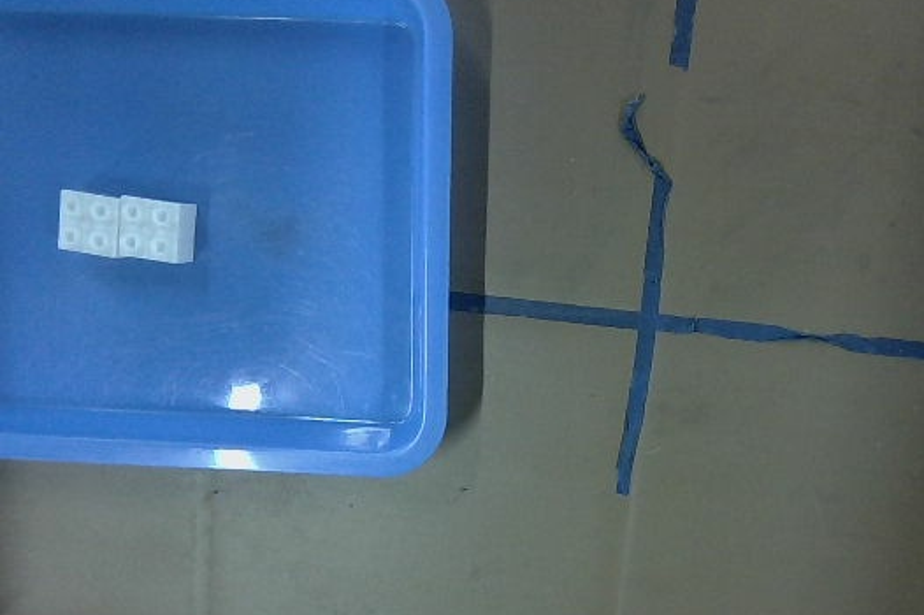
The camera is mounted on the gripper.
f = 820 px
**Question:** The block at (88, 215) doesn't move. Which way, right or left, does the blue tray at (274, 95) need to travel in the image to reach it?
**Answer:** Left.

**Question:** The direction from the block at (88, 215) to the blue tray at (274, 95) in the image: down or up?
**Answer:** Up.

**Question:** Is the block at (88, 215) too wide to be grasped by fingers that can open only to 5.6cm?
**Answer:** No.

